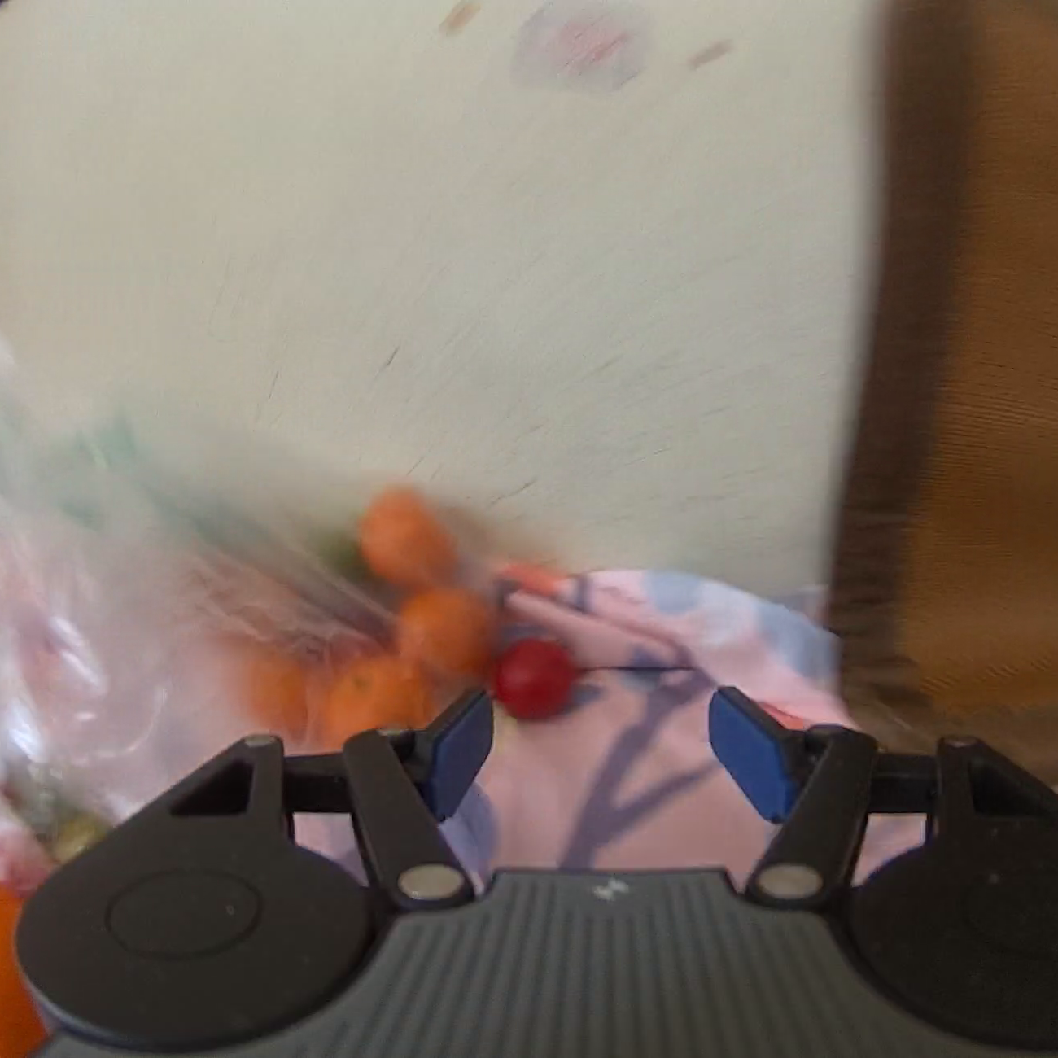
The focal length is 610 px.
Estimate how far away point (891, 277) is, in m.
0.161
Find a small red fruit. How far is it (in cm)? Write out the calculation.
Position in the image: (533, 691)
Edges: (519, 720), (549, 639)
Size in the image = √((549 − 519)² + (720 − 639)²) = 86 px
True size ≈ 2.9 cm
Distance = focal length × true size / size in the image = 610 × 2.9 / 86 = 20.6 cm
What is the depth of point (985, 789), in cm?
7.7
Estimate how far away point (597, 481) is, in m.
0.205
